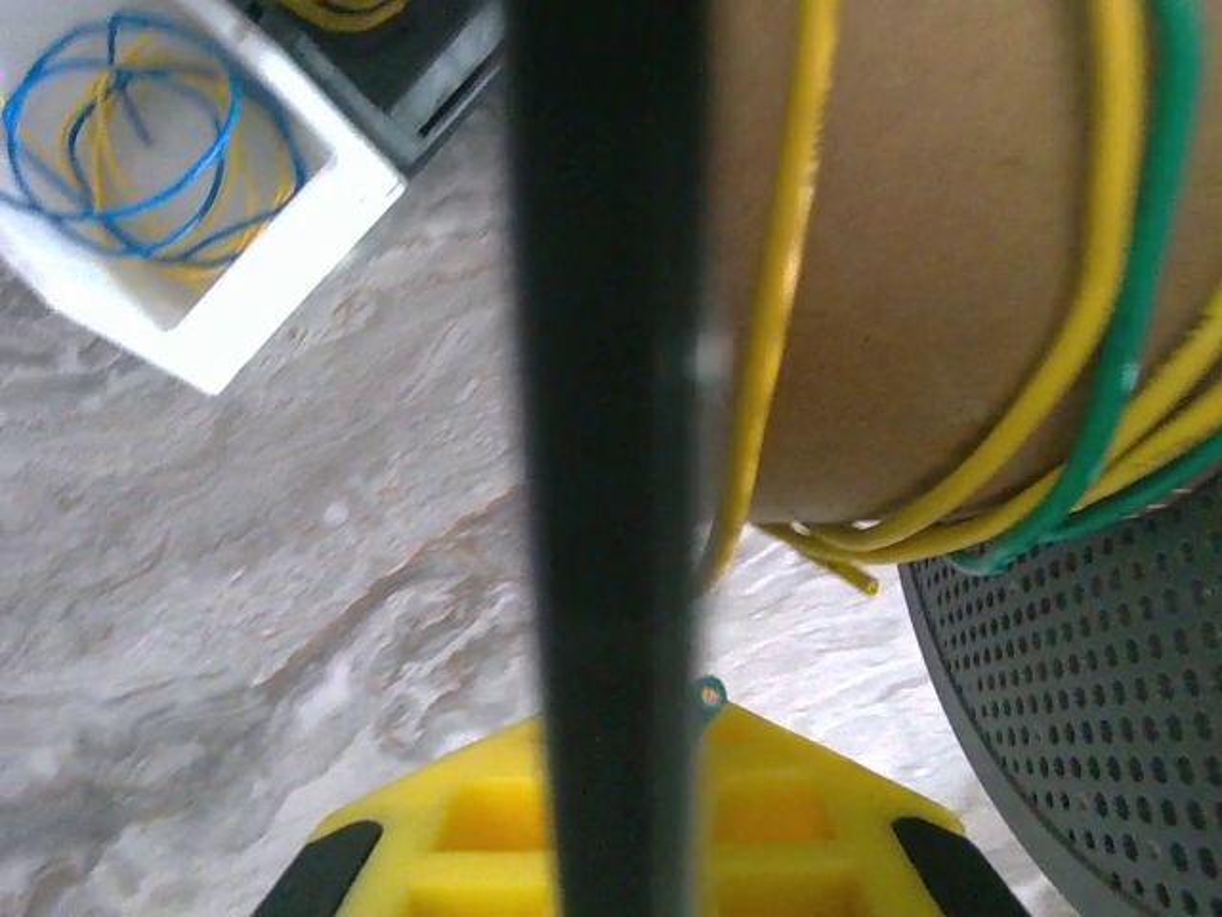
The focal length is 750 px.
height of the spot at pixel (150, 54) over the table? 1.8cm
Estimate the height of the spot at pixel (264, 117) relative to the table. 1.8cm
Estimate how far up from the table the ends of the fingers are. 24.0cm
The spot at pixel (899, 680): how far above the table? 0.0cm
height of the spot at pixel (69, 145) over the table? 1.5cm
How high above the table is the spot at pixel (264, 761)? 0.0cm
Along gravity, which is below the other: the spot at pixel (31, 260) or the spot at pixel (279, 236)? the spot at pixel (279, 236)
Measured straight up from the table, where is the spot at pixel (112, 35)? 2.3cm
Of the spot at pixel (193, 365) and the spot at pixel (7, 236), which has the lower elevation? the spot at pixel (193, 365)
